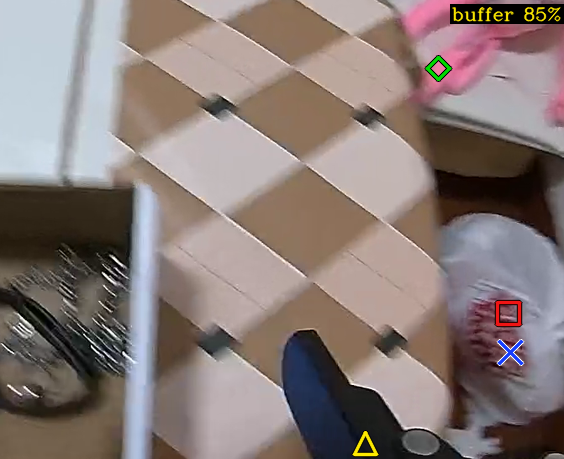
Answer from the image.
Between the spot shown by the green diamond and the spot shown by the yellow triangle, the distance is 61.3 centimetres.
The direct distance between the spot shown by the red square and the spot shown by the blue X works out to 4.7 centimetres.
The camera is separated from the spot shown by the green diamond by 61.8 centimetres.
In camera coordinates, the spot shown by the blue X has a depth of 55.4 centimetres.
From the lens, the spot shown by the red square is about 57.4 centimetres away.
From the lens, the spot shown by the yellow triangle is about 8.4 centimetres away.
